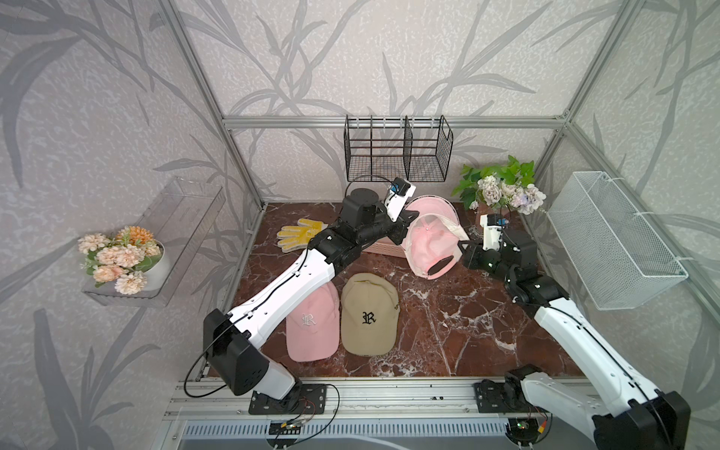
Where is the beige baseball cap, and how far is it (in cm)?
(369, 305), 83.0 cm
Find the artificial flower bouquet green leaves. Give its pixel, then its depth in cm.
(511, 184), 87.0 cm
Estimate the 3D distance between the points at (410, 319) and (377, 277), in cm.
17.0
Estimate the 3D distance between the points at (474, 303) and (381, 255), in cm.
36.9
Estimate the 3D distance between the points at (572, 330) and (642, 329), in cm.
42.1
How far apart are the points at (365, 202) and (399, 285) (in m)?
0.528
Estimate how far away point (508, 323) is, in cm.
89.1
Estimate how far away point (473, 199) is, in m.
0.889
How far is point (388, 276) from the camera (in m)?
0.998
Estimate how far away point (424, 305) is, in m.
0.929
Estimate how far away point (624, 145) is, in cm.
77.0
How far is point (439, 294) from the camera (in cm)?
95.5
